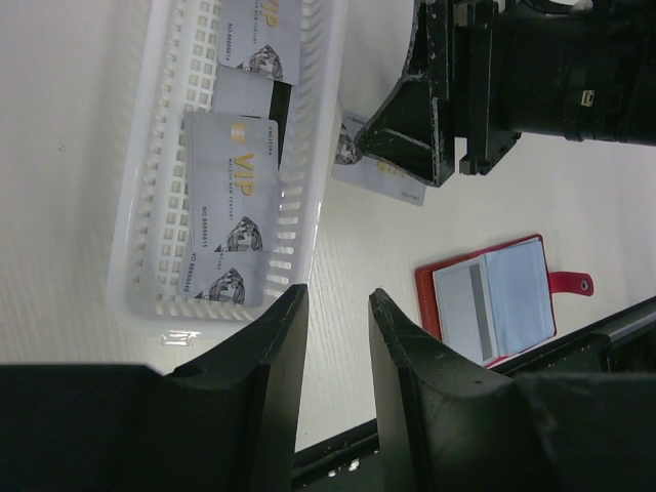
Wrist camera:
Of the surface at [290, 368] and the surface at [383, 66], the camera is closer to the surface at [290, 368].
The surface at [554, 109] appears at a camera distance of 18.6 centimeters.
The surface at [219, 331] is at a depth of 21.5 centimeters.
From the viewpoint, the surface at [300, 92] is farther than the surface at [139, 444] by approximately 23.7 centimeters.
